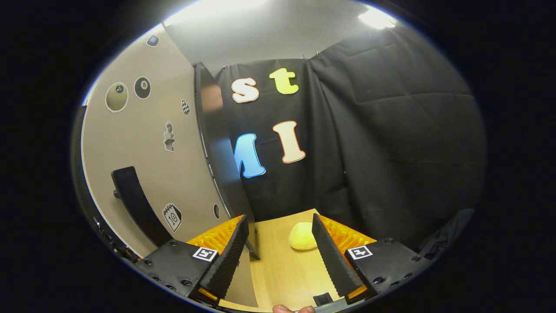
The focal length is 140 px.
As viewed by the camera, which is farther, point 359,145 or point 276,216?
point 276,216

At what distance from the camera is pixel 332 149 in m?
0.91

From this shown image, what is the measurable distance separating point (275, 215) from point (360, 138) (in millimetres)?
817

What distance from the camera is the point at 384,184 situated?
59.8 centimetres

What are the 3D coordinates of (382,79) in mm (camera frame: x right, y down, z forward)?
(588, -518, 495)

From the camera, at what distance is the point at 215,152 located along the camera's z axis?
0.40 meters

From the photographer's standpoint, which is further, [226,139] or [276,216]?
[276,216]

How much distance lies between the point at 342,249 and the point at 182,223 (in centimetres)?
23.4

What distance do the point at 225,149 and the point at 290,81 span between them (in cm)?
83.4

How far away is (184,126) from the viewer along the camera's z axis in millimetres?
254

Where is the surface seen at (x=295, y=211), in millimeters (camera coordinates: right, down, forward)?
(120, 430, 960)

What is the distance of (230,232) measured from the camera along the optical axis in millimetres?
102

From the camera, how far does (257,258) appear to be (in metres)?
0.51

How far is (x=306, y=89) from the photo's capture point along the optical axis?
3.141ft

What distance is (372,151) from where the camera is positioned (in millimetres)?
659

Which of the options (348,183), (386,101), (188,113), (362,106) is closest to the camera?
(188,113)

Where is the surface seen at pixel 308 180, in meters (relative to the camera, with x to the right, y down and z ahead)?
(0.213, 0.167, 0.969)

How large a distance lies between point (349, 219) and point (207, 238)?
1033 millimetres

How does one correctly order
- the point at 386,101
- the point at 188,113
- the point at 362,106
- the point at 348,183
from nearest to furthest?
the point at 188,113
the point at 386,101
the point at 362,106
the point at 348,183

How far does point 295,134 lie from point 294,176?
0.32m

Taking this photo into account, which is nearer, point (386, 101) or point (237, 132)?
point (386, 101)

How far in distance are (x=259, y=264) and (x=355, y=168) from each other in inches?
32.01

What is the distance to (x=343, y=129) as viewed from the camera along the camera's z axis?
80.4cm
